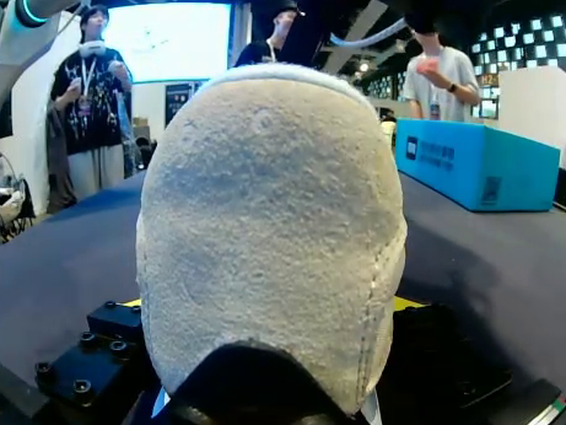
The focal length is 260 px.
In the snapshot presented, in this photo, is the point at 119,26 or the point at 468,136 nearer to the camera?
the point at 468,136

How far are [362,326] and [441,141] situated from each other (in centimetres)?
51.1

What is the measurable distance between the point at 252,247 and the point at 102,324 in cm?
6.6

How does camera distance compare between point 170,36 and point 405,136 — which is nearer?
point 405,136

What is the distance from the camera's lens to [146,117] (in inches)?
132.33

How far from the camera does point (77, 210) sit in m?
0.289

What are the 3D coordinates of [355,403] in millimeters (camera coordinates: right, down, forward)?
(17, 44, 46)

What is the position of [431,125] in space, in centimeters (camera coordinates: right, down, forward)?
(31.7, -17.8, 46.0)

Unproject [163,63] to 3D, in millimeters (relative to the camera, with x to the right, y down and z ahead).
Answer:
(-869, -1080, 1512)

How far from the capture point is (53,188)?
79.71 inches

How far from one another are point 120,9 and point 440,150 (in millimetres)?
2224

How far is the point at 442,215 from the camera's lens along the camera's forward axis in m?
0.329

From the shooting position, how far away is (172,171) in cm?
4.8

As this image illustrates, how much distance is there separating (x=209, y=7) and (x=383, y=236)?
210.0 centimetres

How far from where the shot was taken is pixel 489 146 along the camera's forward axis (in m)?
0.303

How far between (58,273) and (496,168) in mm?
581

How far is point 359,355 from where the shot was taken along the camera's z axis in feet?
0.150

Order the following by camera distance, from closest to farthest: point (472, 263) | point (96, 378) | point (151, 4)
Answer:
1. point (96, 378)
2. point (472, 263)
3. point (151, 4)

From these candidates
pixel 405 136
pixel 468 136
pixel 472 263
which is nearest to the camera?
pixel 472 263

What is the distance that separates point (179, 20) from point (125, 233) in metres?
1.908

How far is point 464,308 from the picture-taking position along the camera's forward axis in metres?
0.147

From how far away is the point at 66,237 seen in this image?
215 mm

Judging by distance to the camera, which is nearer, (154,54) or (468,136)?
(468,136)
